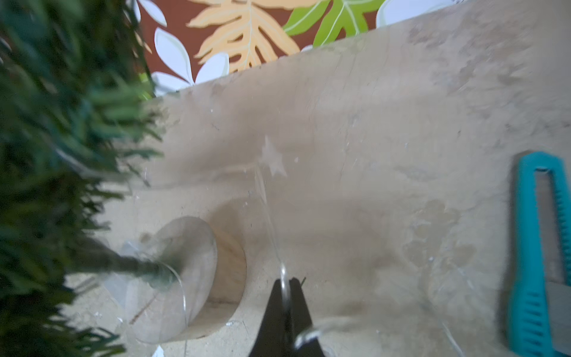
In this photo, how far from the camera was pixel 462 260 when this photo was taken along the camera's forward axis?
152 millimetres

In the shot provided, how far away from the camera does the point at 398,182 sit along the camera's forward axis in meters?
0.20

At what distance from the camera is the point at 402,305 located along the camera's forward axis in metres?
0.15

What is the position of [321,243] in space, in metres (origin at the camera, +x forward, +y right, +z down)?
(0.192, 0.036, 0.058)

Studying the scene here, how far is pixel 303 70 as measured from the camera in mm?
336

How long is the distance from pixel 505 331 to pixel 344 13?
0.40 m

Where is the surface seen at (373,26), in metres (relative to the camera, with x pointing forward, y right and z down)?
(0.341, 0.151, -0.240)

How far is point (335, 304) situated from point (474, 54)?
308mm

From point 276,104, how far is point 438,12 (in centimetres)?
27.0

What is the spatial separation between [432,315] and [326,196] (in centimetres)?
11.9

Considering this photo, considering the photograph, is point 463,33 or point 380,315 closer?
point 380,315

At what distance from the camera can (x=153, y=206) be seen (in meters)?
0.29

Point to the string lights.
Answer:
(269,216)

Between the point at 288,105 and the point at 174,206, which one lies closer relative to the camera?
the point at 174,206

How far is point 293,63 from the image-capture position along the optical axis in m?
0.35

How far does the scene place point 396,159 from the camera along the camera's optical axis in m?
0.21

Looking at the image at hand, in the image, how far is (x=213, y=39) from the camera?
380 mm
